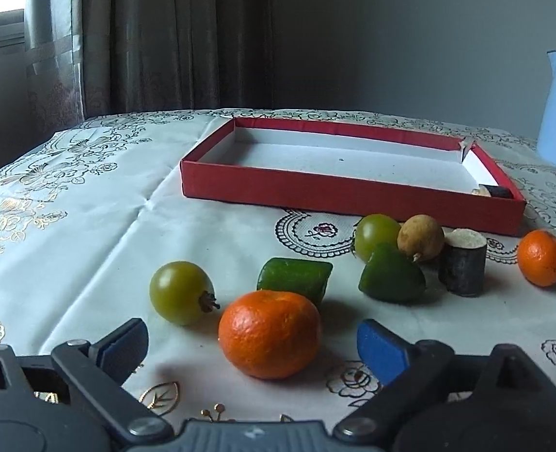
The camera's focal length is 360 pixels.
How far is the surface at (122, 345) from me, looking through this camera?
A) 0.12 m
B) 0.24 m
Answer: A) 0.12 m
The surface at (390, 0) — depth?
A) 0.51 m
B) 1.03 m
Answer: B) 1.03 m
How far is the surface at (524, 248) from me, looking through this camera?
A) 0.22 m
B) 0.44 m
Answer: A) 0.22 m
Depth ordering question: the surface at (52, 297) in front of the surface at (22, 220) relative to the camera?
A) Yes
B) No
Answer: A) Yes
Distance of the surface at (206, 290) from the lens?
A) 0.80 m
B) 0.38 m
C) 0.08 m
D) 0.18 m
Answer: D) 0.18 m
